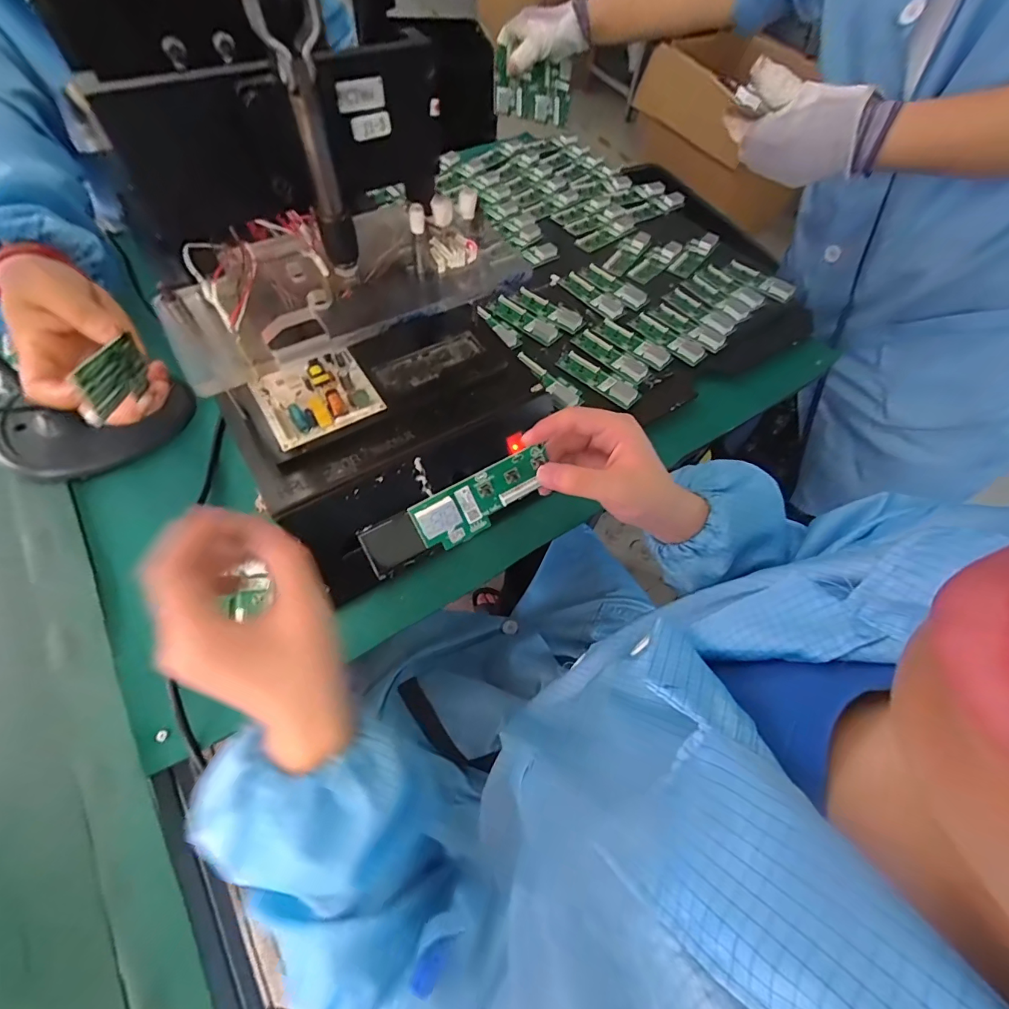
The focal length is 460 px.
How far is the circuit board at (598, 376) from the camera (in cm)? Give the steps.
Endpoints: (561, 354), (637, 401)
Physical size ≈ 10.1 cm
Apparent size = sqrt((637 - 561)^2 + (401 - 354)^2) = 89 px
Depth = focal length * physical size / apparent size = 460 * 10.1 / 89 = 52.2 cm
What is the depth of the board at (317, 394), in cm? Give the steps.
Endpoints: (264, 417), (364, 373)
Physical size ≈ 9.3 cm
Apparent size = sqrt((364 - 264)^2 + (417 - 373)^2) = 109 px
Depth = focal length * physical size / apparent size = 460 * 9.3 / 109 = 39.2 cm
